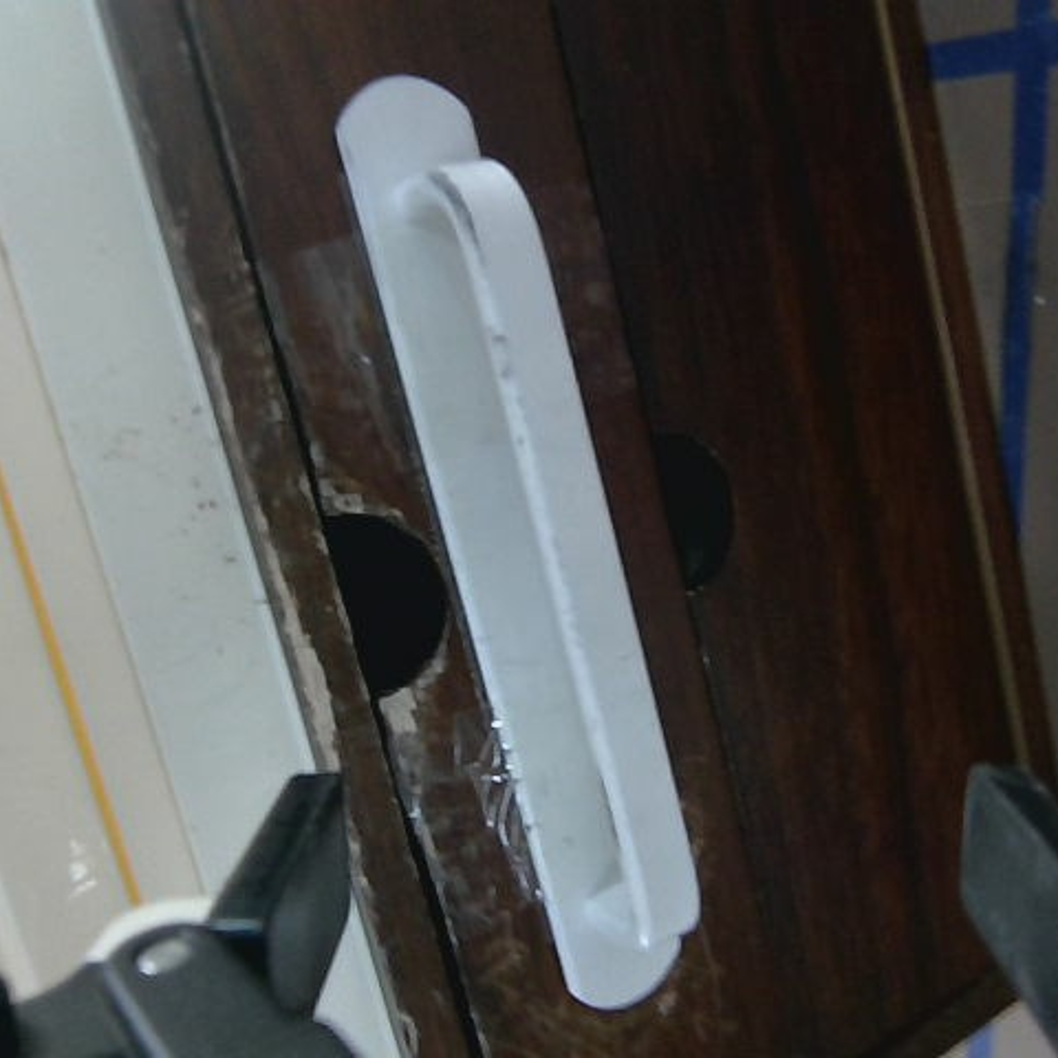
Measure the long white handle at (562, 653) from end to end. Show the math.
Physical size ~ 16.9 cm
Edges: (408, 77), (653, 988)
Size in pixels = sqrt((653 - 408)**2 + (988 - 77)**2) = 943 px
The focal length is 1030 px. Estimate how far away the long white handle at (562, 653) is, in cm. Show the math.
Distance from the camera = focal length * physical size / size in pixels = 1030 * 16.9 / 943 = 18.5 cm
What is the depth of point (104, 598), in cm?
17.1
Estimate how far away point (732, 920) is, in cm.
20.5
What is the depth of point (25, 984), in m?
0.169
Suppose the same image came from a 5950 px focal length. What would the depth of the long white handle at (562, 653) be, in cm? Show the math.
Distance from the camera = focal length * physical size / size in pixels = 5950 * 16.9 / 943 = 106.6 cm
